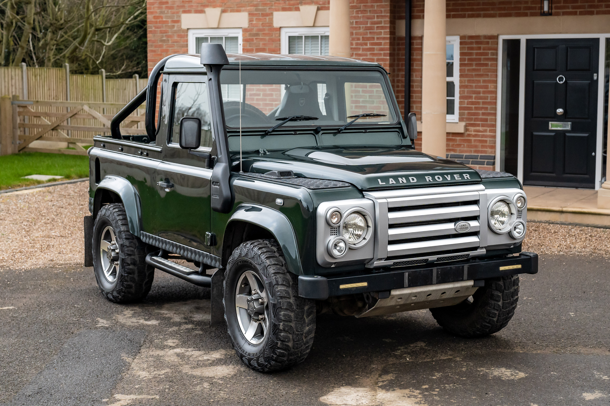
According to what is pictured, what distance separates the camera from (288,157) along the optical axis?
538cm

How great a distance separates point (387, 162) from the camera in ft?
16.6

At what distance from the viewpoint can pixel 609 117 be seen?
9523 millimetres

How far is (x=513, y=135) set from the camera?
12.6m

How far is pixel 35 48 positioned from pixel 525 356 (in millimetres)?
25161

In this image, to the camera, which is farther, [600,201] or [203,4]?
[203,4]

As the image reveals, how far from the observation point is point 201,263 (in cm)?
576

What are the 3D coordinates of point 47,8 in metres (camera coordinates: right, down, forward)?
(-8.17, -6.19, 24.11)

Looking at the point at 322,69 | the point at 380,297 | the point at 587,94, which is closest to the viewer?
the point at 380,297

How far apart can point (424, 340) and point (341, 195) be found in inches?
66.4

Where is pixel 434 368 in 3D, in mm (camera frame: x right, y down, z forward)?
(850, 1090, 5000)

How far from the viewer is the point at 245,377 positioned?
4.83m

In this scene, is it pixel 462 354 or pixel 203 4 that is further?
pixel 203 4

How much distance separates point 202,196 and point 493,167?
8.10 m

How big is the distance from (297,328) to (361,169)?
108cm

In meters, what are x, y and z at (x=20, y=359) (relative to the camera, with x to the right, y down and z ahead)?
(-1.94, 1.07, 5.19)

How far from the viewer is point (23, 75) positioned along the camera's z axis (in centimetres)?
1997

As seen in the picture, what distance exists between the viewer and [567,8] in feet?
38.6

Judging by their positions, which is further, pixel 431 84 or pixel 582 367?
pixel 431 84

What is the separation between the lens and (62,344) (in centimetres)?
550

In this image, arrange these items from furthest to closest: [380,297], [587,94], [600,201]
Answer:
[587,94]
[600,201]
[380,297]

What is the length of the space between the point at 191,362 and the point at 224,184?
122cm

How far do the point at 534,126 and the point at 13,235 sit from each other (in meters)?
8.12
